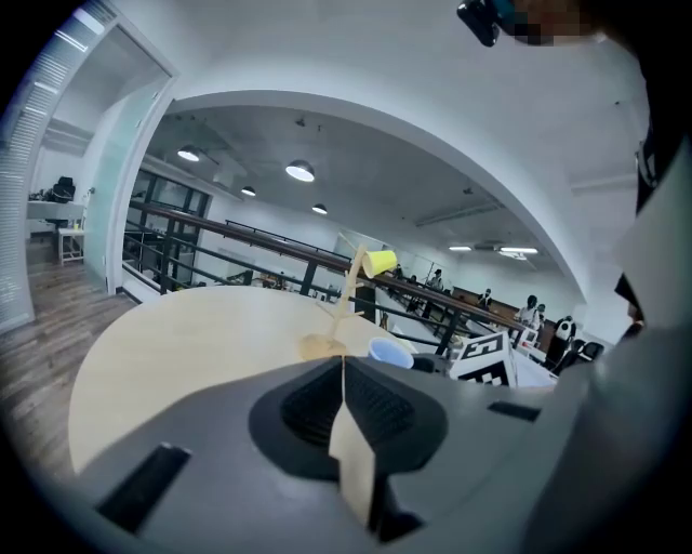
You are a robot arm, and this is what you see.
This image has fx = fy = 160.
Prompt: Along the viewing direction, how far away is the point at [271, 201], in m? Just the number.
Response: 5.69

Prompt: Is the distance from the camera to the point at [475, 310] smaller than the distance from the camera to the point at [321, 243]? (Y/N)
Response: Y.

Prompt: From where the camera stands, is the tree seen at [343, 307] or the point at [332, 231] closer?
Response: tree seen at [343, 307]

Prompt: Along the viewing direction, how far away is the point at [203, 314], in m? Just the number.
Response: 0.40

